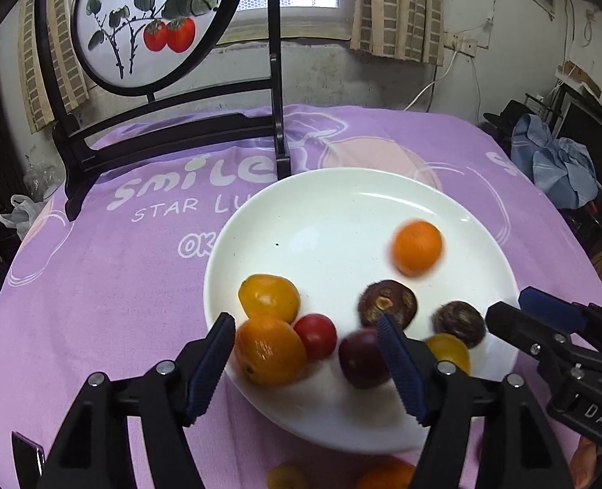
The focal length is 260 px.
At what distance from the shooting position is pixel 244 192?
0.917 feet

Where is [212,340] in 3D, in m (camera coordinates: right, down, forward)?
(-0.035, 0.037, 0.090)

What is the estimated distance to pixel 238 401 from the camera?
0.473 ft

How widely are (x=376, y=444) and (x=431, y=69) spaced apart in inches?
45.77

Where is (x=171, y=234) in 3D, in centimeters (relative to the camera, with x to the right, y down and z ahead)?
(-13.3, -1.1, 24.0)

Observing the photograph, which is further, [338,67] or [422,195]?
[338,67]

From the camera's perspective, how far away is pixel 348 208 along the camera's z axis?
0.254 metres

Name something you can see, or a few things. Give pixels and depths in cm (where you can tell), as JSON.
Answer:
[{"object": "white plate", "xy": [330, 212], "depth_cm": 25.1}, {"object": "blurred orange", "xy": [417, 247], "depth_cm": 18.3}, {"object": "yellow tomato", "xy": [287, 482]}]

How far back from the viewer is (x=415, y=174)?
0.291 m

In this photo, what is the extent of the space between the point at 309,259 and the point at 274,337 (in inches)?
4.11

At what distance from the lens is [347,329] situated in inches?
6.96

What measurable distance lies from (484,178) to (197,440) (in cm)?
44.7

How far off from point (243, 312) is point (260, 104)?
2.995 feet

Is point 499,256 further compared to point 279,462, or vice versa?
point 499,256

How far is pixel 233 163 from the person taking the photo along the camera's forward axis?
32.1 cm

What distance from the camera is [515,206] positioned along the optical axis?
0.870 ft

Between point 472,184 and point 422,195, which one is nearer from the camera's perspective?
point 422,195

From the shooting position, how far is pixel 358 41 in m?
0.617
